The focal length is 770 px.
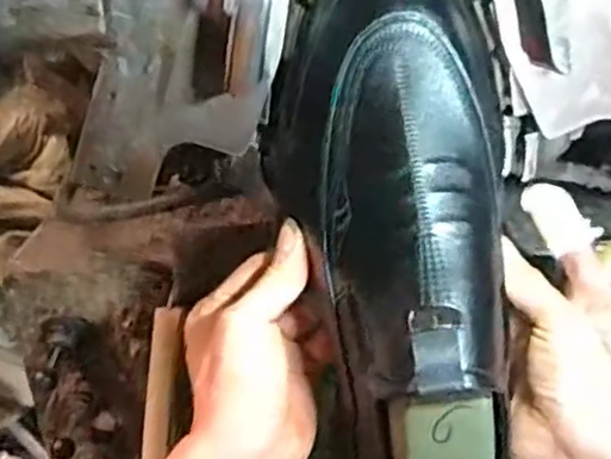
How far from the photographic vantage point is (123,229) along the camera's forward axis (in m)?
0.774

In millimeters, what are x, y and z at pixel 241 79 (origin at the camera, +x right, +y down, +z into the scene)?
(-31, -72, 371)

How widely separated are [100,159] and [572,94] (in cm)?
25.6

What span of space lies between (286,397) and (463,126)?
0.167 metres

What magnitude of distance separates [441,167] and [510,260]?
0.318ft

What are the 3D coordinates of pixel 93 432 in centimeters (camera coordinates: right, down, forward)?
(-21.3, 20.4, 78.5)

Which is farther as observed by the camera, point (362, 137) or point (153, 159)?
point (153, 159)

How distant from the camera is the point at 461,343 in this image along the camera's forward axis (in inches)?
13.46

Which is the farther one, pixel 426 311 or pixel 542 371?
pixel 542 371

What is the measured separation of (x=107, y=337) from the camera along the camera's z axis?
74.2 centimetres

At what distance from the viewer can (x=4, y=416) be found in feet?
5.443

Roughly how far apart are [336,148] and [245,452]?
0.159 m

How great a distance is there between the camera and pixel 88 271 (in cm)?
72.1

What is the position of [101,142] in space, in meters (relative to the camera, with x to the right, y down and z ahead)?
(-0.109, -0.047, 0.418)

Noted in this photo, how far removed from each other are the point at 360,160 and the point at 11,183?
1.182 m

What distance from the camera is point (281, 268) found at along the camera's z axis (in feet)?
1.360

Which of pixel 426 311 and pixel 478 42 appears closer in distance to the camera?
pixel 426 311

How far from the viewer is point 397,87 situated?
1.214 ft

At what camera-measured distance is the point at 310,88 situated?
0.409 meters

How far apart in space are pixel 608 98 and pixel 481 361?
163 mm

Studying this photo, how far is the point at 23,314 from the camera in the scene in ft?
2.436
